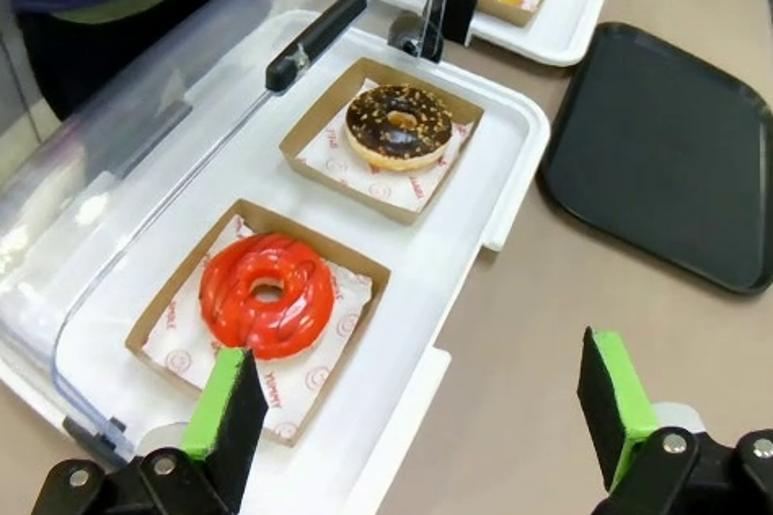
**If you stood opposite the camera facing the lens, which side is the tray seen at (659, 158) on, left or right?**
Left

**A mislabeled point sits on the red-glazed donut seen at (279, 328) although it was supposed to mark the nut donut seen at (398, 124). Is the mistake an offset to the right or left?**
Left

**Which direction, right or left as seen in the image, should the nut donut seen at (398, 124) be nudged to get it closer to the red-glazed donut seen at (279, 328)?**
Left

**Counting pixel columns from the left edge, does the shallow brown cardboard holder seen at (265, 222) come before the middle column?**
Yes

